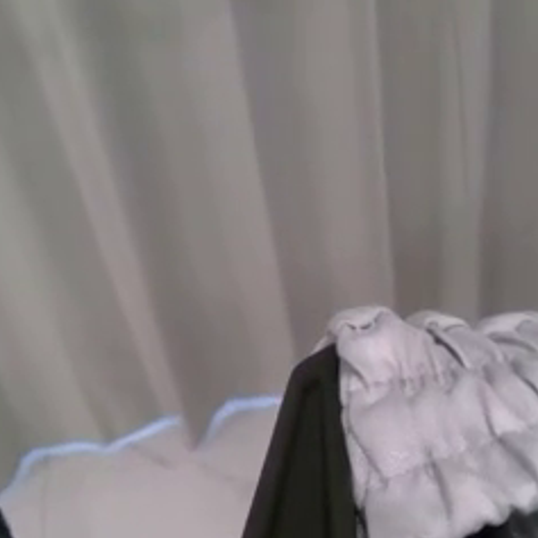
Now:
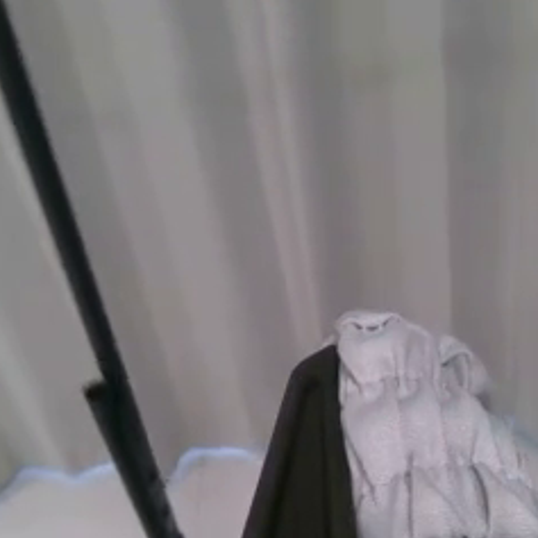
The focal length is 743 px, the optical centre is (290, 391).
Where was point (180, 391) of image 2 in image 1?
[8, 387]
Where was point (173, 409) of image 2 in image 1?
[4, 407]
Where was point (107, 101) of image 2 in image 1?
out of view
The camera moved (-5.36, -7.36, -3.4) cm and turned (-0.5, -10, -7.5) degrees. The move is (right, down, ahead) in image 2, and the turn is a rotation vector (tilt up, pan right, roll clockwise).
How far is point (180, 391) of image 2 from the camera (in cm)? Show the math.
Match in image 1: (8, 387)
Lens distortion: small
With the camera's turn undone = (8, 387) rotated by (0.5, 10, 7.5) degrees = (151, 354)
Parallax in y = 354 - 391 = -37 px
Pixels from centre = 354 - 391 = -37 px
Depth = (focal length * move down - pixels from centre * move ahead) / parallax = (743 * (-7.36) - (-37) * (-3.4)) / (-37) = (-5468.48 - 125.8) / (-37) = -5594.28 / (-37) = 151.2 cm
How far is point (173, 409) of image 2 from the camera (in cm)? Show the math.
Match in image 1: (4, 407)
Lens distortion: small
With the camera's turn undone = (4, 407) rotated by (0.5, 10, 7.5) degrees = (145, 372)
Parallax in y = 372 - 409 = -37 px
Pixels from centre = 372 - 391 = -19 px
Depth = (focal length * move down - pixels from centre * move ahead) / parallax = (743 * (-7.36) - (-19) * (-3.4)) / (-37) = (-5468.48 - 64.6) / (-37) = -5533.08 / (-37) = 149.5 cm
